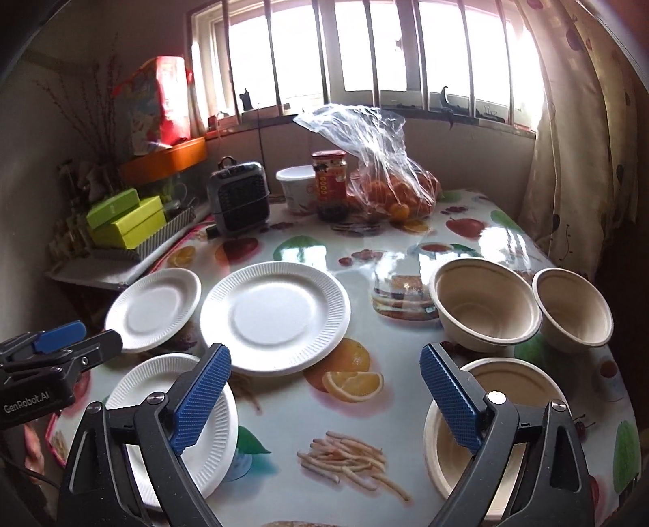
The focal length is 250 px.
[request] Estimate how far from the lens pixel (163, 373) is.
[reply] Around 8.7 in
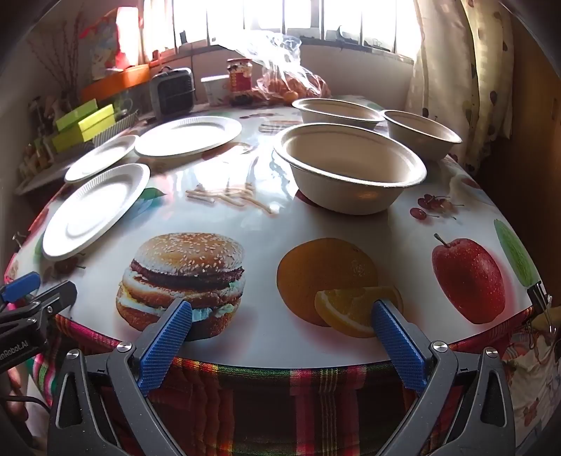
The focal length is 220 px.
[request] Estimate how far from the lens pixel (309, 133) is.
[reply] Around 7.9 in
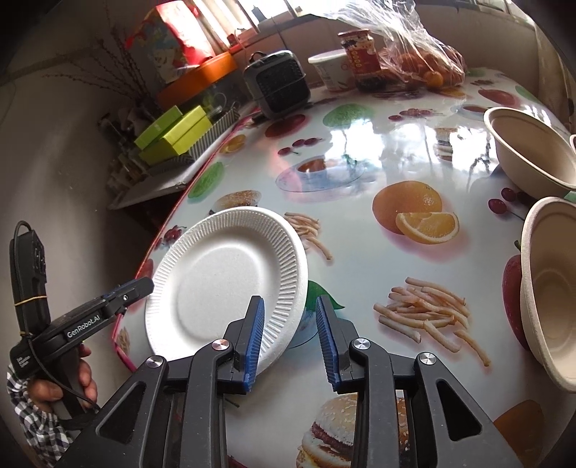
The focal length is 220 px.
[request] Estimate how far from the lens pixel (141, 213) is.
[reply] Around 36.7 in
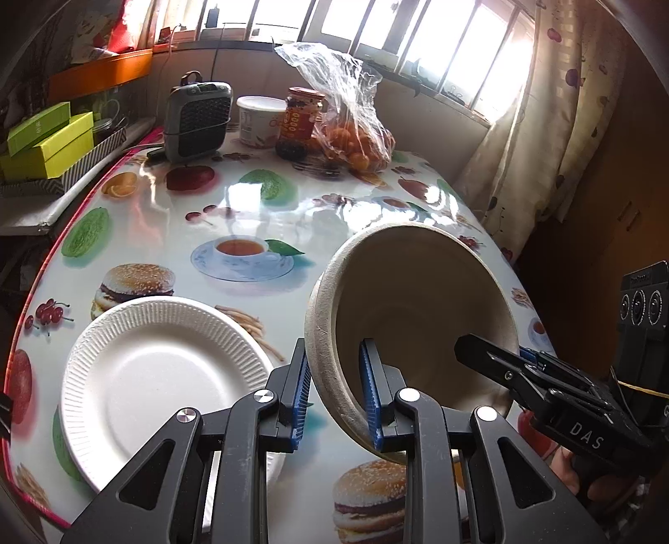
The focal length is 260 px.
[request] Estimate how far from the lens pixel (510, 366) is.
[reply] Around 4.2 in
